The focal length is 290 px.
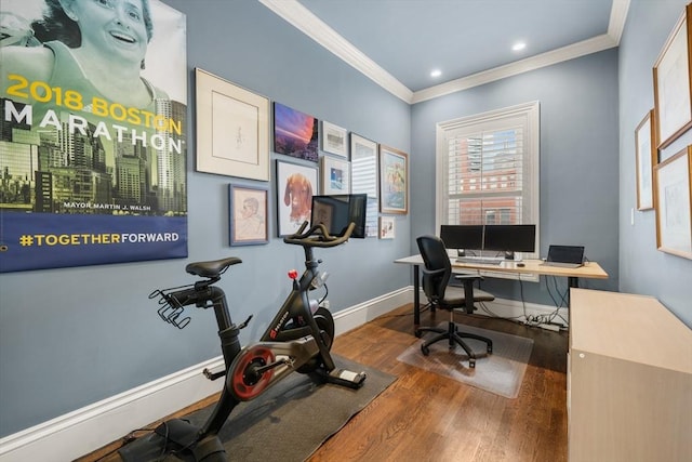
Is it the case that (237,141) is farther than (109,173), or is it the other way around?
(237,141)

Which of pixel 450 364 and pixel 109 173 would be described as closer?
pixel 109 173

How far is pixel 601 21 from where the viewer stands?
2.58 meters

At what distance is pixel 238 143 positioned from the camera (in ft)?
6.77

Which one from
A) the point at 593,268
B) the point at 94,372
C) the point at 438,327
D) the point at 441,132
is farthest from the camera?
the point at 441,132

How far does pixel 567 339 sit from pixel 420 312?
145 cm

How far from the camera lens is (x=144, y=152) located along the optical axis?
1.65 meters

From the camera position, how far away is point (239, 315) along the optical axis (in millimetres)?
2092

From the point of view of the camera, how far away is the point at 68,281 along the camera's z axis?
1412 millimetres

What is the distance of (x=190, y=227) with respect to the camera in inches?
72.7

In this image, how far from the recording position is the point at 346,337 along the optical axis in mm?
2891

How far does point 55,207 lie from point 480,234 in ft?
11.2

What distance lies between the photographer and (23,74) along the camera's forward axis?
128 cm

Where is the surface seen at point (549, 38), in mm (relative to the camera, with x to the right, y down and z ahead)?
(1998, -1887, 2832)

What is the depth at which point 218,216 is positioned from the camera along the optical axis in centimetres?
200

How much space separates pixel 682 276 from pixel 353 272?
2324 millimetres

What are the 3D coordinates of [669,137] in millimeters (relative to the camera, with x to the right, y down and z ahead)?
(1590, -456, 1418)

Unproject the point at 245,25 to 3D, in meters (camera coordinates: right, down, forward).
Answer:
(-0.73, -1.51, 2.12)

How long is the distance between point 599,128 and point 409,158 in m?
2.03

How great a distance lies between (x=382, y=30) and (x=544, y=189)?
7.80 feet

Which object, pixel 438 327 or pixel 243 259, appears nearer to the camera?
pixel 243 259

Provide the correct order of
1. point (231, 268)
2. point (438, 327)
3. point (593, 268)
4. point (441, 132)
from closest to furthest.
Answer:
point (231, 268), point (593, 268), point (438, 327), point (441, 132)

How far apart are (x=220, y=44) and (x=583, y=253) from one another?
11.6 feet
